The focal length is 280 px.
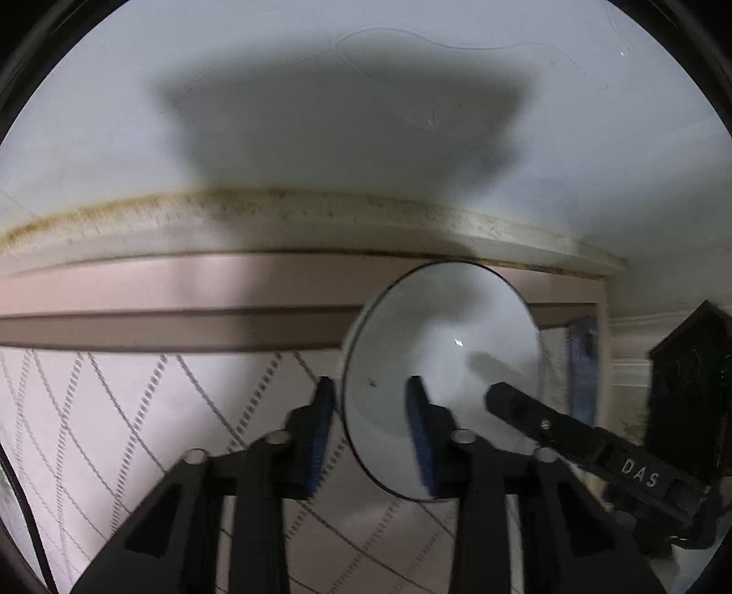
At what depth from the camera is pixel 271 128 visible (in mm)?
73

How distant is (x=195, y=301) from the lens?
0.420 feet

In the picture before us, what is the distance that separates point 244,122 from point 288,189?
4.6 cm

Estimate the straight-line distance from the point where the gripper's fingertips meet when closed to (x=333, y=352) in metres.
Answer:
0.032

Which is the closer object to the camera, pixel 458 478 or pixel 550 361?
pixel 458 478

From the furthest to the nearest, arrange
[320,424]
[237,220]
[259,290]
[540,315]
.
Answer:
[540,315]
[259,290]
[237,220]
[320,424]

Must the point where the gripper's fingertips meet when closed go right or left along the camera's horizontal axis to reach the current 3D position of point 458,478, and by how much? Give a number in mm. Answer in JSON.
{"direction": "right", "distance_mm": 25}

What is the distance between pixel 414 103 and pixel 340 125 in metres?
0.025

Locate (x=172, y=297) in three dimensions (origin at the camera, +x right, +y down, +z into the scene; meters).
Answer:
(-0.105, -0.007, 0.123)

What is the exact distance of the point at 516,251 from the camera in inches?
7.07

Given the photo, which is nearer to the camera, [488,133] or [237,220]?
[488,133]

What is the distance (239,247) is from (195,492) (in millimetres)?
119

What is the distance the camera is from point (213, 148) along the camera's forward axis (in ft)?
0.249

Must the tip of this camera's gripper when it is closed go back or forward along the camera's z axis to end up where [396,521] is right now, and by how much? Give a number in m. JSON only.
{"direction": "forward", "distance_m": 0.022}

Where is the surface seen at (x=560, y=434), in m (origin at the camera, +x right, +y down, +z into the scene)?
(0.085, 0.055, 0.094)

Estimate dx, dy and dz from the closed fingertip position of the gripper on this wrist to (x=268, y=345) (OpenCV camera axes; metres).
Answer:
(-0.053, -0.017, 0.010)

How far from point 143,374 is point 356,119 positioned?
0.158m

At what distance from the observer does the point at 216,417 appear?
0.414ft

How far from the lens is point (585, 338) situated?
23.7 centimetres

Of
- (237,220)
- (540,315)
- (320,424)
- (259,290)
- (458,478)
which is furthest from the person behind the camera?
(540,315)

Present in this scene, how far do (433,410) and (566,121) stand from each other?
115 millimetres

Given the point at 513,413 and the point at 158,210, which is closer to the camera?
the point at 158,210

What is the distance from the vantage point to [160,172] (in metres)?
0.079

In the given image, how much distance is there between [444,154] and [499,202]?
0.183 ft

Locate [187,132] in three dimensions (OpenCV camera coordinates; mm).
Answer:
(-60, -59, 64)

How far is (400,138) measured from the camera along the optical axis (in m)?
0.084

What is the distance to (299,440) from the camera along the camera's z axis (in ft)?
0.257
